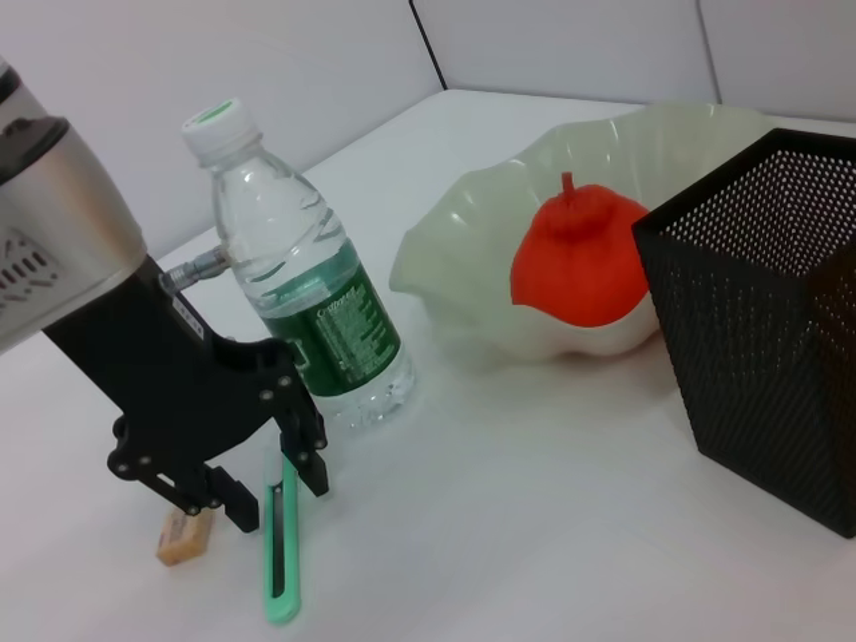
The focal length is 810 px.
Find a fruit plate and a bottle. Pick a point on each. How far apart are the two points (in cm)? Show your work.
Fruit plate: pixel (649, 153), depth: about 49.2 cm
Bottle: pixel (298, 270), depth: about 38.6 cm
Gap in the image plane: about 20.9 cm
Depth gap = 49.2 - 38.6 = 10.6 cm
Distance = sqrt(gap in the image plane^2 + depth gap^2) = sqrt(20.9^2 + 10.6^2) = 23.4 cm
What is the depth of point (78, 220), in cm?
27.0
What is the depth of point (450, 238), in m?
0.499
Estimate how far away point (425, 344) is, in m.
0.486
